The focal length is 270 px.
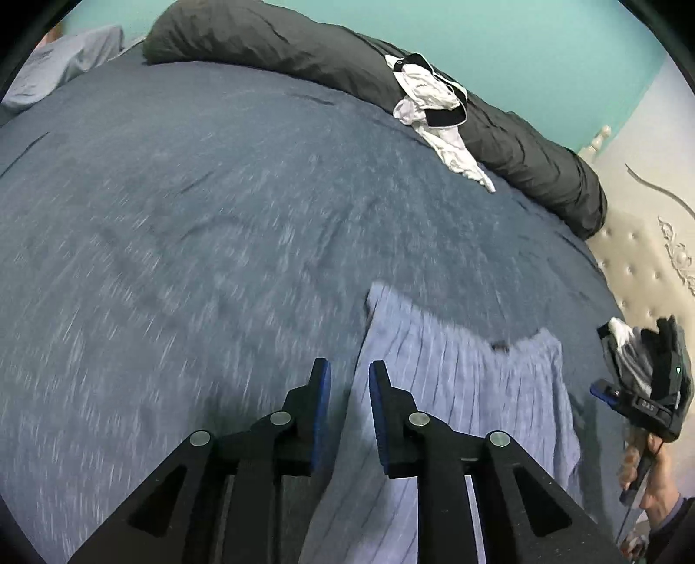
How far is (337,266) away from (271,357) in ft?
0.328

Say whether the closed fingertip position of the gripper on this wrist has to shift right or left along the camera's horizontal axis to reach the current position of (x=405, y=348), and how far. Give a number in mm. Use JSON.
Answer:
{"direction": "right", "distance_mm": 46}

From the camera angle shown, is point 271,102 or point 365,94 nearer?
point 271,102

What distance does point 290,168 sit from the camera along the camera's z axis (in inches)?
10.92

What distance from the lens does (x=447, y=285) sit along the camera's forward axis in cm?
27.9

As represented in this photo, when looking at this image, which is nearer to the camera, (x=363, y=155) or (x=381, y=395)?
(x=381, y=395)

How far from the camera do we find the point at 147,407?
11.1 centimetres

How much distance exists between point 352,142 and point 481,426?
42.0 centimetres

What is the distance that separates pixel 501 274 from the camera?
0.352 meters

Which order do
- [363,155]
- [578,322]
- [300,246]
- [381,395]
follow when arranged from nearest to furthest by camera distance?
[381,395]
[300,246]
[363,155]
[578,322]

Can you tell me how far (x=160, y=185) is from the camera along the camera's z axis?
19.4cm

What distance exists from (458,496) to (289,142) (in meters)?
0.378

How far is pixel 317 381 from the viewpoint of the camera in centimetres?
9.8

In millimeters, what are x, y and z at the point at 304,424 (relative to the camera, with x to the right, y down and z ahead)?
(-14, 40, 76)

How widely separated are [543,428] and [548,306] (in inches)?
9.81

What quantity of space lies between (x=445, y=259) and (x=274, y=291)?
21.0 centimetres

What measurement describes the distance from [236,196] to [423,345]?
216mm

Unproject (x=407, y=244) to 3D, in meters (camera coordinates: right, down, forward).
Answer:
(0.065, -0.055, 0.289)

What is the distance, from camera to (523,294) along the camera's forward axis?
355 mm

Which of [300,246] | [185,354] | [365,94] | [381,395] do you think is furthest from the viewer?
[365,94]

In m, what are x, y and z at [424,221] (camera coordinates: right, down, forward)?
(0.099, -0.096, 0.333)

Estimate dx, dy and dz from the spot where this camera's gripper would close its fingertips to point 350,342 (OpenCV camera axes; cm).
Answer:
(0.2, 0.0, 6.3)

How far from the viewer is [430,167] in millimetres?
477

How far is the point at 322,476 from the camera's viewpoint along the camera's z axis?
5.38 inches

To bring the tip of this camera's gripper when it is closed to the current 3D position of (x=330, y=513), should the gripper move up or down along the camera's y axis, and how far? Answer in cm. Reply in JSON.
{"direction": "down", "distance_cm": 10.2}

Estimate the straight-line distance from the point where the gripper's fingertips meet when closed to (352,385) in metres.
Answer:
0.053

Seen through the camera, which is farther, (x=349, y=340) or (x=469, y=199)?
(x=469, y=199)
